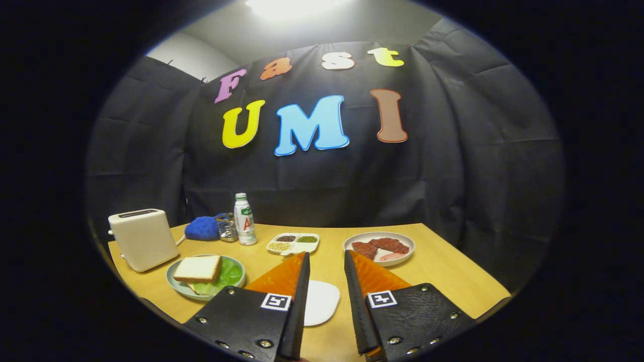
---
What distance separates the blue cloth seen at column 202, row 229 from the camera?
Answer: 18.4 inches
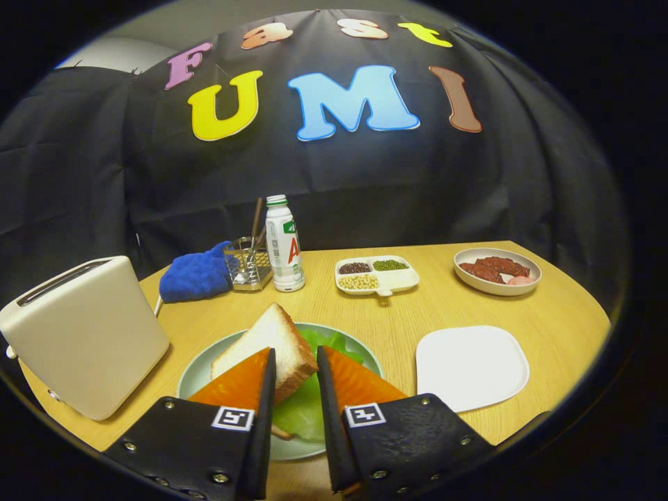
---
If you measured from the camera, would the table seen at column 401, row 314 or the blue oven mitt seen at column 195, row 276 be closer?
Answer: The table
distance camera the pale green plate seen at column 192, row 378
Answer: 6.0 inches
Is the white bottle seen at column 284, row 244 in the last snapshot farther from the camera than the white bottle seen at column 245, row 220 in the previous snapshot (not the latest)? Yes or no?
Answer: No
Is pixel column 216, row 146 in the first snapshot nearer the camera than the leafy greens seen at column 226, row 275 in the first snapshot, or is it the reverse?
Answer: The leafy greens seen at column 226, row 275 in the first snapshot
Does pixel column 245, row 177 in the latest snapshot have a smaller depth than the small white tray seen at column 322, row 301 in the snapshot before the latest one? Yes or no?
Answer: No
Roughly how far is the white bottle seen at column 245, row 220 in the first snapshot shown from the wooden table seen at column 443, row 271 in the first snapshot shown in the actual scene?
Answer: 23.5 inches
